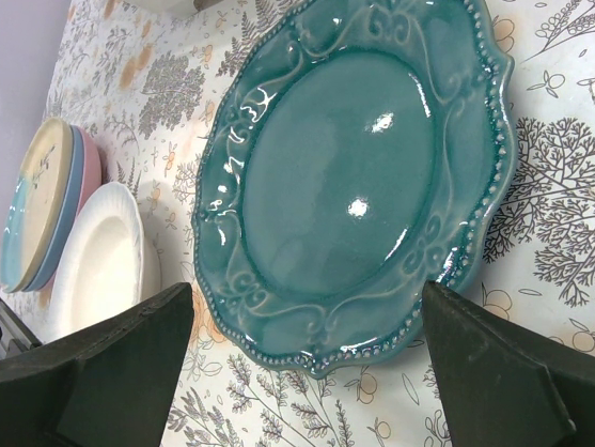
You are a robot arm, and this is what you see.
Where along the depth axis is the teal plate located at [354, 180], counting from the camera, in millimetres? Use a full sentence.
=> Seen from the camera, the teal plate located at [354, 180] lies at a depth of 209 mm.
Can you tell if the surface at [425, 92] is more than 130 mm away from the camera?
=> yes
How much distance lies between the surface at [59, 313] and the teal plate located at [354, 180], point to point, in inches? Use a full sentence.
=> From the surface at [59, 313] to the teal plate located at [354, 180] it is 13.1 in.
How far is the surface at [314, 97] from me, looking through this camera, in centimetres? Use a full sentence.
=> The camera is separated from the surface at [314, 97] by 24.1 cm.
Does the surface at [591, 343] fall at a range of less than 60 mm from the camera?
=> no
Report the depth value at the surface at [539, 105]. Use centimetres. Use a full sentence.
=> The z-distance from the camera to the surface at [539, 105] is 16.0 cm.
